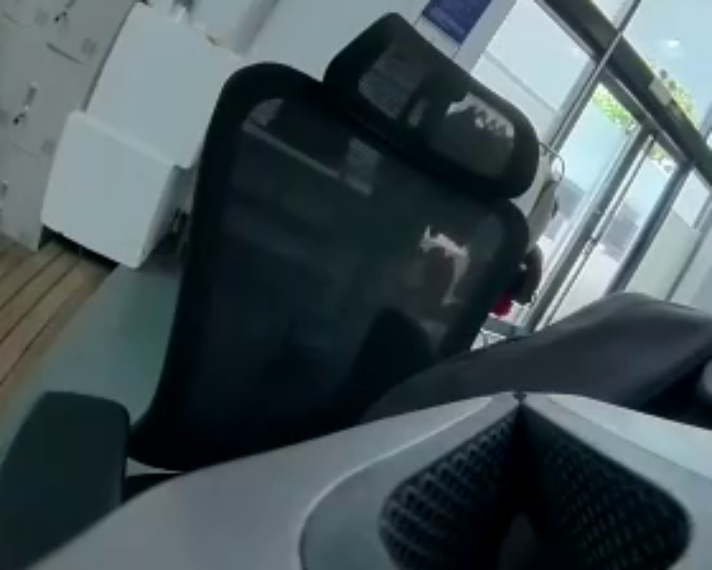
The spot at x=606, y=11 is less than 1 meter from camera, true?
No
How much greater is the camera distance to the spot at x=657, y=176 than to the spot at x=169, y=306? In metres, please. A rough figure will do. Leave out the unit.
1.1
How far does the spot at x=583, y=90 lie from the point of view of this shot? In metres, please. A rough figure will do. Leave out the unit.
2.3
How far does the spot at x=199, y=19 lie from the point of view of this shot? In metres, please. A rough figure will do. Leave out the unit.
1.5
